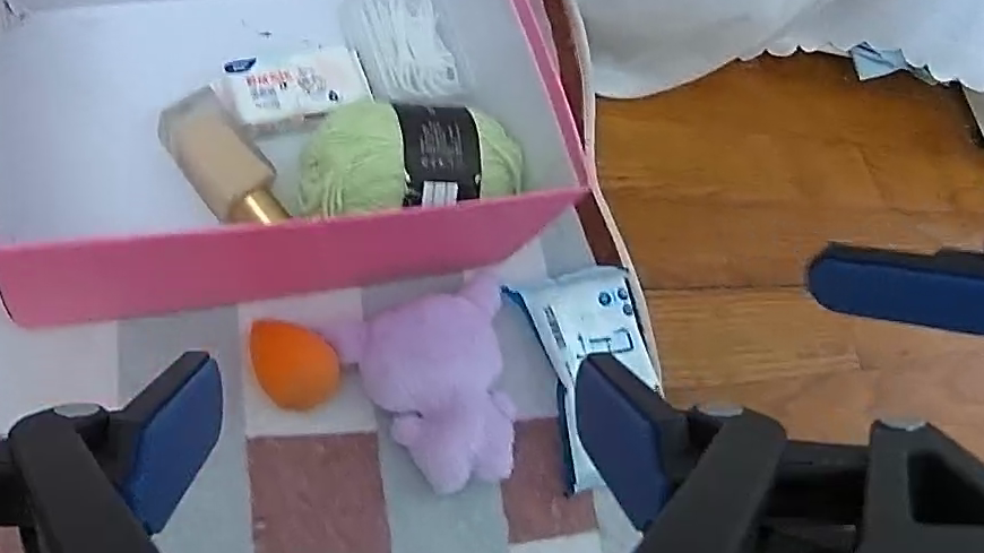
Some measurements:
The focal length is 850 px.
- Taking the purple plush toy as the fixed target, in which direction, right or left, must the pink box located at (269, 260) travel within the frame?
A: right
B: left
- A
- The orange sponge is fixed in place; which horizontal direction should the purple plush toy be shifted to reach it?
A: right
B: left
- B
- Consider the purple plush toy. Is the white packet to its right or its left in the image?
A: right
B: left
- B
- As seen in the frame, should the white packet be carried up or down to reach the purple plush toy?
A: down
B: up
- A
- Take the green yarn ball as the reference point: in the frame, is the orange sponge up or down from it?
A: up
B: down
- B
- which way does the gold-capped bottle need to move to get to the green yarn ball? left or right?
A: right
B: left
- A
